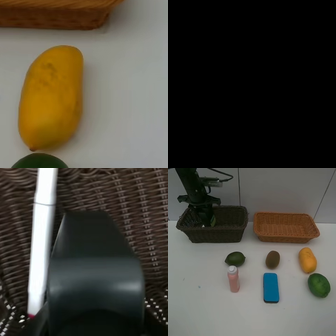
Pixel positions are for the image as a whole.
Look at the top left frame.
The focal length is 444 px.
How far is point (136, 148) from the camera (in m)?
0.427
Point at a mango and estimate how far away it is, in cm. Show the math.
Pixel: (51, 96)
Endpoints: (20, 97), (82, 98)
Span in the image = sqrt((82 - 20)^2 + (98 - 97)^2) = 62 px
Real span: about 5.8 cm
Distance from the camera = focal length * real span / span in the image = 444 * 5.8 / 62 = 41.5 cm
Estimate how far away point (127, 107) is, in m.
0.457
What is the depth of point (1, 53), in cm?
50.7
